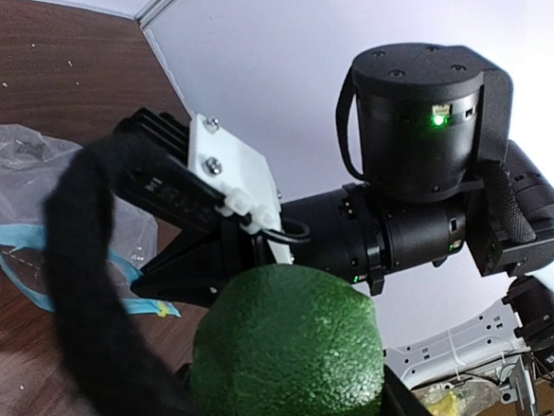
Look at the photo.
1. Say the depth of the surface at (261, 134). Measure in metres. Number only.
0.567
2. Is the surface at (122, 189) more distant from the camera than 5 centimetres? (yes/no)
yes
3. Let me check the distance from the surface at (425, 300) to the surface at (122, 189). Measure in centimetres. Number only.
64.5
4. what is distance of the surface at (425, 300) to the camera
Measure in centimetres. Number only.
59.6
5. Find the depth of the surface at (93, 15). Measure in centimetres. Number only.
40.4
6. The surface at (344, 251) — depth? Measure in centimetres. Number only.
15.8
